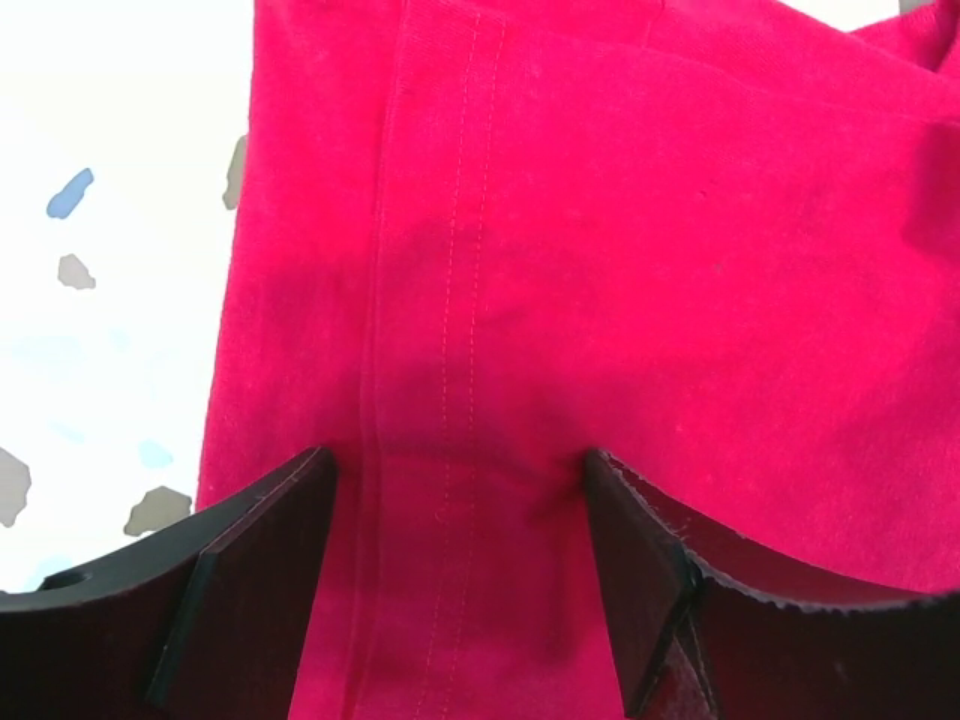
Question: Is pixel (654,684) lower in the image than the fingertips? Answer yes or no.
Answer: Yes.

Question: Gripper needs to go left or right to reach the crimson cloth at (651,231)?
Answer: Hmm, right.

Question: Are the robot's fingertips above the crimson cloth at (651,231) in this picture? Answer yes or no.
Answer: No.

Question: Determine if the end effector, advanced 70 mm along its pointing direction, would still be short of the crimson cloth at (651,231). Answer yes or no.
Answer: no

